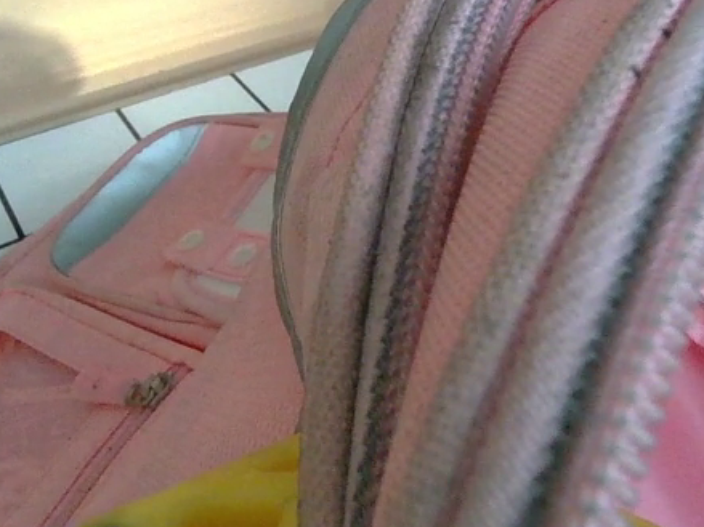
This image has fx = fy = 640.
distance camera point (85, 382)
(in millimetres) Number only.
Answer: 312
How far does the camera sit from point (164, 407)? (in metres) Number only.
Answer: 0.287
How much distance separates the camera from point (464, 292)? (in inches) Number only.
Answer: 2.4
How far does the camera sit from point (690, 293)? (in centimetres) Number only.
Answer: 5.3
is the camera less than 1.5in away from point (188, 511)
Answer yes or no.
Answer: No.
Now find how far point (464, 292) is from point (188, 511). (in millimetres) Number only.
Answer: 38
